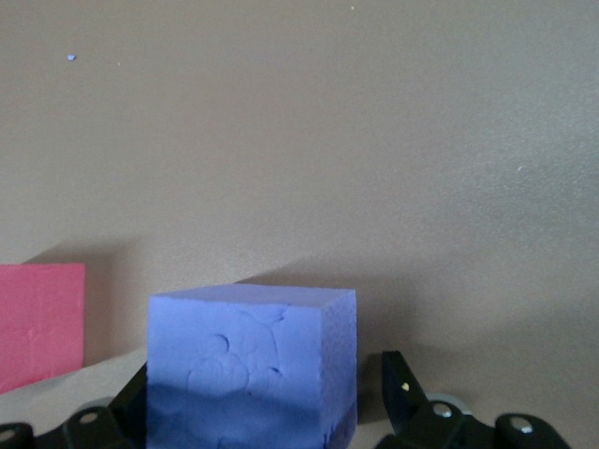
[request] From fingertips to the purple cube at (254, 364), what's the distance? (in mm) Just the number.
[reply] 58
